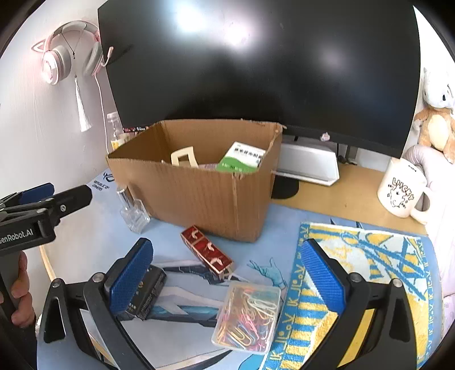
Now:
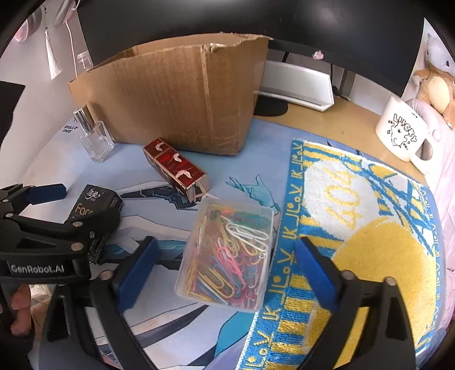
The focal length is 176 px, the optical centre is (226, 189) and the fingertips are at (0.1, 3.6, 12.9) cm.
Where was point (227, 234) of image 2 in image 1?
[248, 305]
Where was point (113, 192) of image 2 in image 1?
[159, 269]
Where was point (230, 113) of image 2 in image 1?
[252, 216]
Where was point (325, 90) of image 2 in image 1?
[331, 167]
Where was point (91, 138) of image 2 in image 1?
[131, 214]
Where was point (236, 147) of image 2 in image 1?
[255, 237]
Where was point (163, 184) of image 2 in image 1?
[198, 263]
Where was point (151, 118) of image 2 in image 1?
[188, 211]
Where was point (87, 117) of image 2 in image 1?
[128, 196]
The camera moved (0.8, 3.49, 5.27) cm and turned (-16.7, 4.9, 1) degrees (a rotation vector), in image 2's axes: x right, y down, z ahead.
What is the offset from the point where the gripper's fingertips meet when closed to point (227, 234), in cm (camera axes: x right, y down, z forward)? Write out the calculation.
Match in image 1: (248, 305)
Lens distortion: too large to triangulate
Depth by eye: about 10.8 cm
Right of the camera = (x - centre x) * depth / focal length = (227 - 226) * 10.8 / 176 = 0.1 cm
Down from the camera = (y - centre y) * depth / focal length = (234 - 189) * 10.8 / 176 = 2.8 cm
From the fingertips = (right, down, depth) - fingertips = (0.1, 2.8, 10.8) - (0.1, 3.6, 12.9) = (0.0, -0.8, -2.1) cm
If I closed now, would that point be between the fingertips? maybe
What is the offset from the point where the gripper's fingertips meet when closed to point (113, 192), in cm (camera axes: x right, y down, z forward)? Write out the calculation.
Match in image 1: (159, 269)
Lens distortion: too large to triangulate
Depth by eye: about 12.8 cm
Right of the camera: about -9.8 cm
Down from the camera: about 0.3 cm
From the fingertips = (right, down, depth) - fingertips = (-9.8, 0.3, 12.8) - (0.1, 3.6, 12.9) = (-9.9, -3.3, -0.1) cm
If I closed now, would that point be between the fingertips? no
